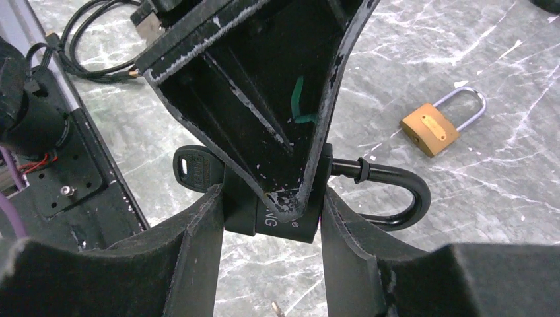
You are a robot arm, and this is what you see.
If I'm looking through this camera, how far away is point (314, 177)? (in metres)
I'd say 0.13 m.
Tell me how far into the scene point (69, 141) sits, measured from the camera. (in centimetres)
It's roughly 34 cm from the lens.
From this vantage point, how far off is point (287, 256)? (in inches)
I'd estimate 12 in.
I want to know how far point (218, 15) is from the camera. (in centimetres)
8 cm.
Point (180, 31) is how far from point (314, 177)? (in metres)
About 0.08 m apart.
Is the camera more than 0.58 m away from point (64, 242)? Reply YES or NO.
NO.
